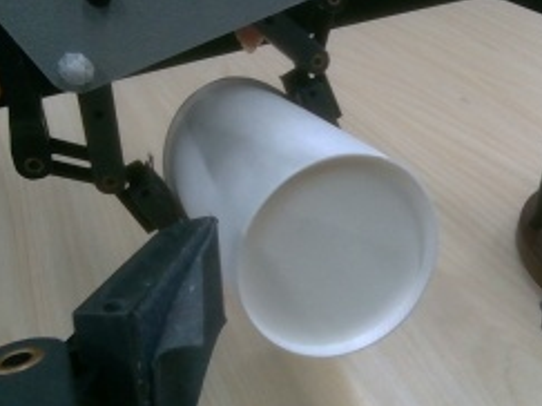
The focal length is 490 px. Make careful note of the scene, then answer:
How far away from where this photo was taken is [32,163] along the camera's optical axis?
158 mm

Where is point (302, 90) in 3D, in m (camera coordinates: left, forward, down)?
(-0.012, 0.176, -0.041)

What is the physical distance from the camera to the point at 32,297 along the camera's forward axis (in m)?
0.25

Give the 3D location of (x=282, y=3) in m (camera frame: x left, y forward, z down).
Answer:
(-0.003, 0.098, -0.040)

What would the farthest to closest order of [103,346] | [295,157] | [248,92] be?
1. [248,92]
2. [295,157]
3. [103,346]

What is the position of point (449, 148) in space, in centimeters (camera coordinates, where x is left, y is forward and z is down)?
(-11.9, 31.0, -3.7)

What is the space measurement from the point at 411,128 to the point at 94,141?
23.4cm

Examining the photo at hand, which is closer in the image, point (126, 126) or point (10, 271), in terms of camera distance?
point (10, 271)

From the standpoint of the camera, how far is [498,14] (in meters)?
0.49

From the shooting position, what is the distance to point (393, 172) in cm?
11.3

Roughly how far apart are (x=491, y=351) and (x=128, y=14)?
183 mm

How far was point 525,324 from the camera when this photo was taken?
0.658 feet

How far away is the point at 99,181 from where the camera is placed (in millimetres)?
167

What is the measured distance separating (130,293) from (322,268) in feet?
0.19

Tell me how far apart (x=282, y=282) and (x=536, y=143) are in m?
0.26

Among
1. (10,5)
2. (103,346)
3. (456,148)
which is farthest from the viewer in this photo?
(456,148)

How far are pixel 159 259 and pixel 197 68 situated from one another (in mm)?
382

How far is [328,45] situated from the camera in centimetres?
46.0

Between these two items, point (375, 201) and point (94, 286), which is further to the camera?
point (94, 286)

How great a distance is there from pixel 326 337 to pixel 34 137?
102 mm

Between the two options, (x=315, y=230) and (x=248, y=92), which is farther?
(x=248, y=92)

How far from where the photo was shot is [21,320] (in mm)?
245

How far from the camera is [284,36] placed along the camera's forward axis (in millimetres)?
164
